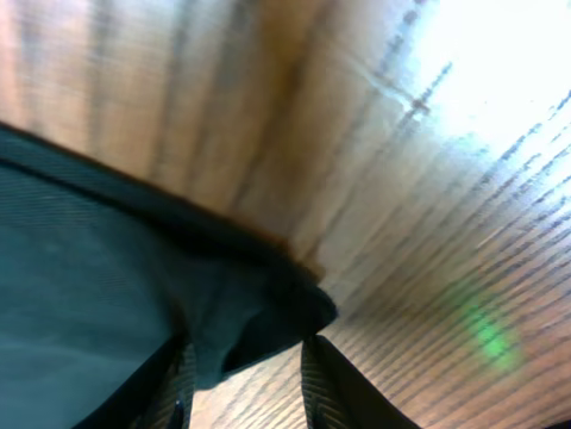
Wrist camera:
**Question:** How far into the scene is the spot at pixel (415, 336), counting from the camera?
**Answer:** 10.8 centimeters

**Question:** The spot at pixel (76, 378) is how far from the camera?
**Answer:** 12.9 centimeters

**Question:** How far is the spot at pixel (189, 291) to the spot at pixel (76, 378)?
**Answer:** 7.2 centimeters

